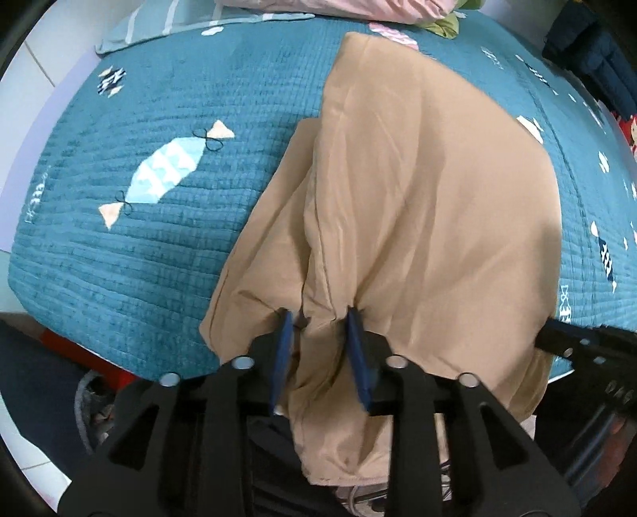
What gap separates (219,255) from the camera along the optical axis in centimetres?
18.7

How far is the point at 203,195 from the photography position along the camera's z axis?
0.20 metres

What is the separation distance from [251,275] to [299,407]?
8.1 centimetres

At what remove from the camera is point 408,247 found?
131 mm

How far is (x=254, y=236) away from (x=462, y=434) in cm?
15.9

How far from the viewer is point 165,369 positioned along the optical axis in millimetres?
166

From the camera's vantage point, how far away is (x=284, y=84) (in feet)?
0.75

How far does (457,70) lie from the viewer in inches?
11.27

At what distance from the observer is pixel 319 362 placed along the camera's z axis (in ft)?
0.40

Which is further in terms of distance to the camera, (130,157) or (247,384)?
(130,157)

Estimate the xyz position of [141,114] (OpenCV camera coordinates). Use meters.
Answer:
(-0.232, -0.187, 0.218)

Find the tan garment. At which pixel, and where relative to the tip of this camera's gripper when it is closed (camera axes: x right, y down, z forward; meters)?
(418, 207), offset (0.057, -0.063, 0.000)

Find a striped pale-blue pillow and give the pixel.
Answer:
(159, 24)

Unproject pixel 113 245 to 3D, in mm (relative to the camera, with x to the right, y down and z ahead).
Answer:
(-210, -12, 186)

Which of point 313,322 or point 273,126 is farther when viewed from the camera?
point 273,126

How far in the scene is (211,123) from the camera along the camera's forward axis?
214 mm

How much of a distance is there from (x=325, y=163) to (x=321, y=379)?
0.11 meters

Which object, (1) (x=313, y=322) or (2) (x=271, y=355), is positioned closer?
(2) (x=271, y=355)
